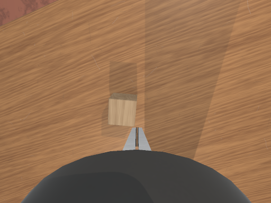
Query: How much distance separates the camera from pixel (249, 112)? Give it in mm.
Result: 259 mm.
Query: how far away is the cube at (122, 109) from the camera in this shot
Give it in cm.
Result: 21.9 cm.
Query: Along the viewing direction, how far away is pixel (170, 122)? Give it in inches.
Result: 10.5 in.
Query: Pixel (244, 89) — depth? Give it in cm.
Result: 24.7 cm.
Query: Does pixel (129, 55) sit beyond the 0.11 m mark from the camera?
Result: Yes.
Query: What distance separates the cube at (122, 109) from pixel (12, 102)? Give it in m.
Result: 0.213 m.
